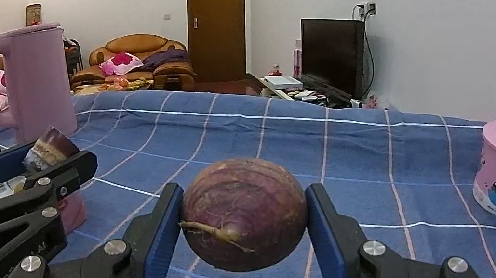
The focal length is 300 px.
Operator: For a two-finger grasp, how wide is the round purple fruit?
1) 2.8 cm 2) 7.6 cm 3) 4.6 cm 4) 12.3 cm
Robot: 3
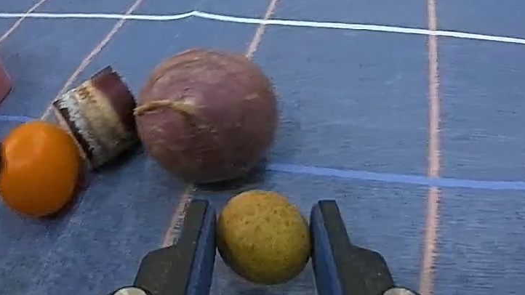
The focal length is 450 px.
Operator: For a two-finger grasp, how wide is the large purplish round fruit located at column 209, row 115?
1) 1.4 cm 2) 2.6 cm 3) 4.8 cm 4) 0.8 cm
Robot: 3
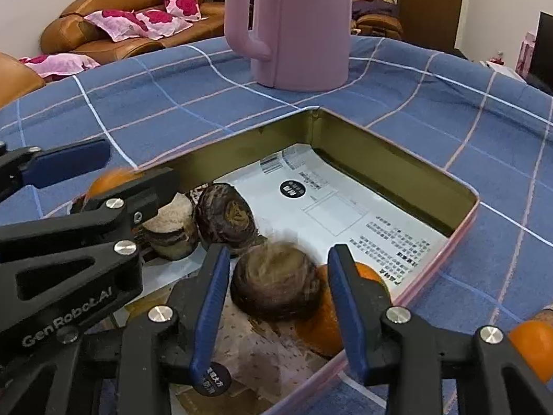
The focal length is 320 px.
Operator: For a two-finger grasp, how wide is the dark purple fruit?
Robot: 3.2 cm
